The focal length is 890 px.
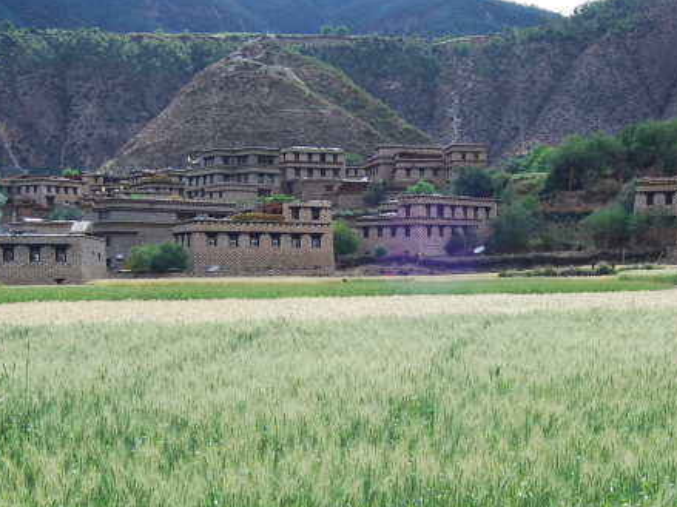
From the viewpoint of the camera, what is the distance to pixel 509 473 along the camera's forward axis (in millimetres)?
4438

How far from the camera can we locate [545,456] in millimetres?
4832

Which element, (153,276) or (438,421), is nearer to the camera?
(438,421)

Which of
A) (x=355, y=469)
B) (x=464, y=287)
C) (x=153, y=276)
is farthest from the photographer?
(x=153, y=276)

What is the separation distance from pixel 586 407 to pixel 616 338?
6.50m

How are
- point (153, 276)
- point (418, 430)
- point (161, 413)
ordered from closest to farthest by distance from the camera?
point (418, 430) < point (161, 413) < point (153, 276)

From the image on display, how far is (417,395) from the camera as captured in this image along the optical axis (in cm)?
751

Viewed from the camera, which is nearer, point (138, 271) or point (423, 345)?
point (423, 345)

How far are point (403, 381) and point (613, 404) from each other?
2.25 meters

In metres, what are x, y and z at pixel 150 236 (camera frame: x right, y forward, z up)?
(-15.00, 75.55, 1.15)

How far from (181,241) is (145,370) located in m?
60.0

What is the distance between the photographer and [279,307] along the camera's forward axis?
28.5 metres

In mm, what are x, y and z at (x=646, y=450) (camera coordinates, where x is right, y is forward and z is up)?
(1779, 4895, -1138)

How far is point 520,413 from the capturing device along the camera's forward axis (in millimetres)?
6410

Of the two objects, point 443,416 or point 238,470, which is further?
point 443,416

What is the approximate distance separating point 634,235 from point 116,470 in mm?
69336

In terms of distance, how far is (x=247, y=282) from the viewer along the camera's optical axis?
5073 cm

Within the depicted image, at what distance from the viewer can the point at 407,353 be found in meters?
11.1

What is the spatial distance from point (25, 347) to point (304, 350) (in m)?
4.25

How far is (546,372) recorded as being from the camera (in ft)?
28.7

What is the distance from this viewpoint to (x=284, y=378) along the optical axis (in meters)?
8.61

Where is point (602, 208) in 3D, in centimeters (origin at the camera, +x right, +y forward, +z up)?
(2292, 7577, 386)

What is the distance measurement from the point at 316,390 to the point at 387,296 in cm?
2888
